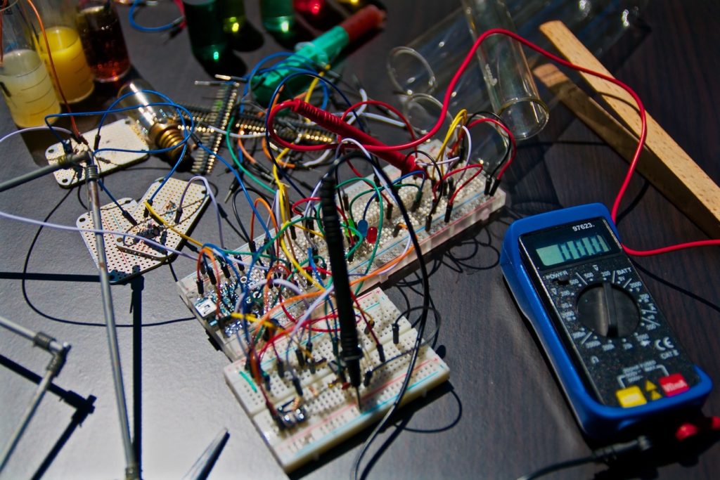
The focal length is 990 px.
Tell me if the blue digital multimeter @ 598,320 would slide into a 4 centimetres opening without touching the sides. No
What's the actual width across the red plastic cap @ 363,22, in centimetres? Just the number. 1.6
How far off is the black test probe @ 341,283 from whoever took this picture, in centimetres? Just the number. 46.1
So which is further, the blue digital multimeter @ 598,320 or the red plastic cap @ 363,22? red plastic cap
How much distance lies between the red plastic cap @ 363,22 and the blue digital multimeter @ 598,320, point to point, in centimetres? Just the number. 29.2
